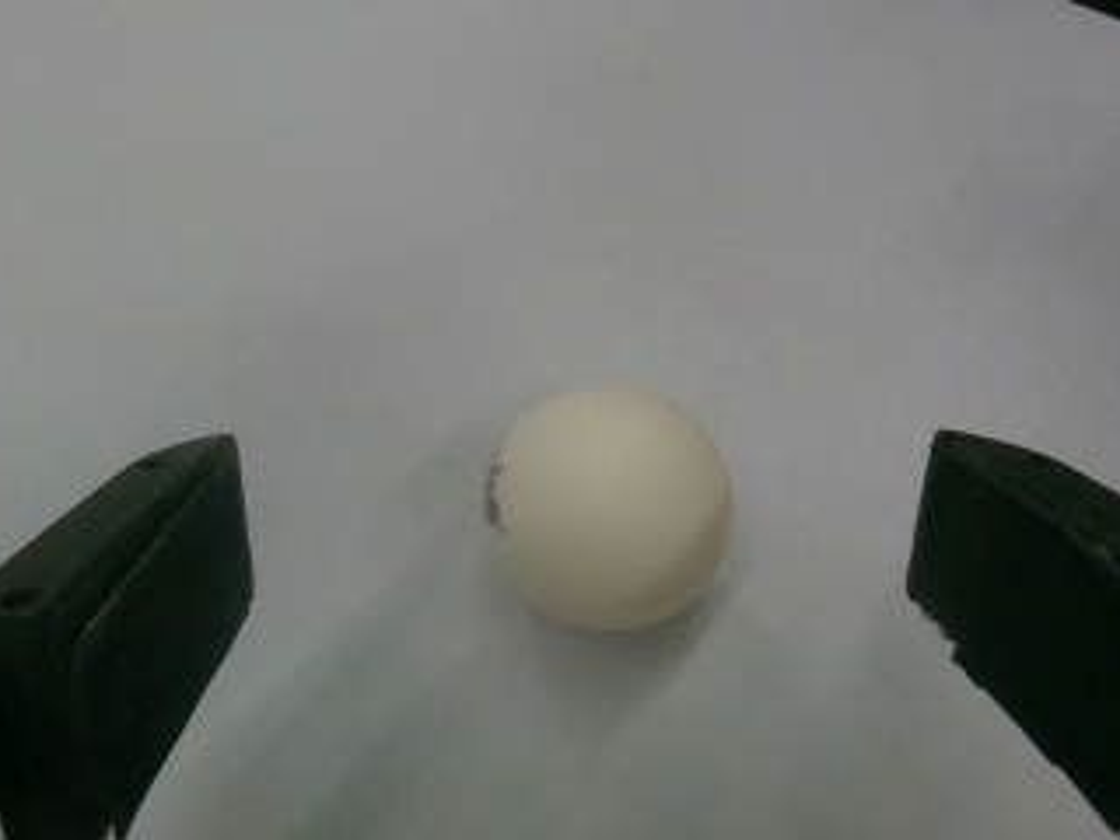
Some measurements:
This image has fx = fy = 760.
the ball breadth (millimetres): 37
